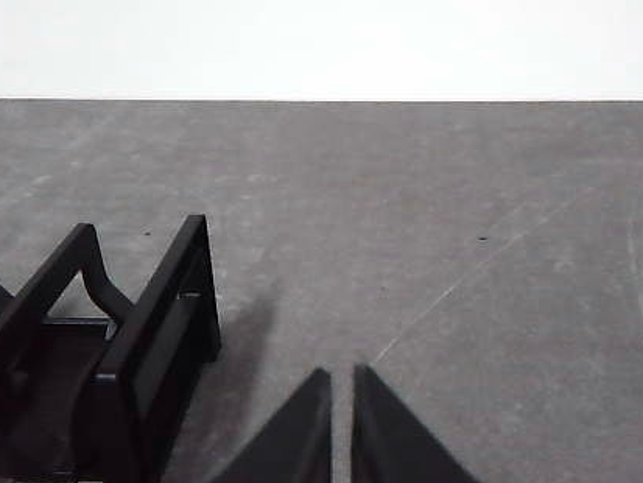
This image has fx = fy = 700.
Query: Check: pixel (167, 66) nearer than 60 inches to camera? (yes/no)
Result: yes
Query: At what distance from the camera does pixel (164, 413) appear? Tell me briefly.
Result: Pixel (164, 413) has a depth from the camera of 11.5 inches.
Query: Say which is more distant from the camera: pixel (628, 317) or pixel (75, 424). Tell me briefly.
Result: Comparing how far pixel (628, 317) and pixel (75, 424) are from the camera, the farther is pixel (628, 317).
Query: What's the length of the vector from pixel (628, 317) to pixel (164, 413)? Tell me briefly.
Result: The actual distance between pixel (628, 317) and pixel (164, 413) is close to 9.8 inches.
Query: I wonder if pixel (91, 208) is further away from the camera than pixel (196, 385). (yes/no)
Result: yes
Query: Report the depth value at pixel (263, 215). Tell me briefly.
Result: Relative to the camera, pixel (263, 215) sits at a depth of 19.7 inches.
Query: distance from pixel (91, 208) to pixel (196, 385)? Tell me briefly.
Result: The real-world distance between pixel (91, 208) and pixel (196, 385) is approximately 9.0 inches.
